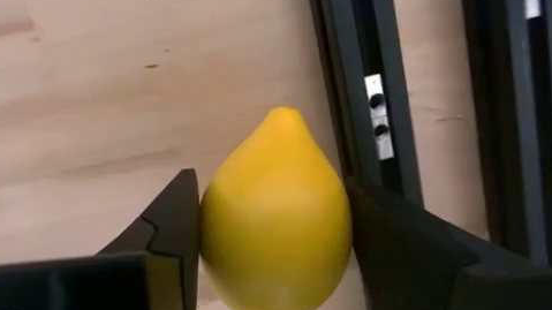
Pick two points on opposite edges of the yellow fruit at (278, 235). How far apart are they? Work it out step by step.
Actual size: about 4.6 cm
Edges: (229, 157), (321, 304)
Apparent size = sqrt((321 - 229)^2 + (304 - 157)^2) = 173 px
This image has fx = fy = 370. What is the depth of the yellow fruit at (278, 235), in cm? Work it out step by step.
Depth = focal length * actual size / apparent size = 370 * 4.6 / 173 = 9.8 cm
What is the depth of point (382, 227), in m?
0.087
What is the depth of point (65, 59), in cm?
12.5
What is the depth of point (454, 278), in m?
0.063
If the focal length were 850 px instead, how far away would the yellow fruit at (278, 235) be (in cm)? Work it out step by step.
Depth = focal length * actual size / apparent size = 850 * 4.6 / 173 = 22.6 cm
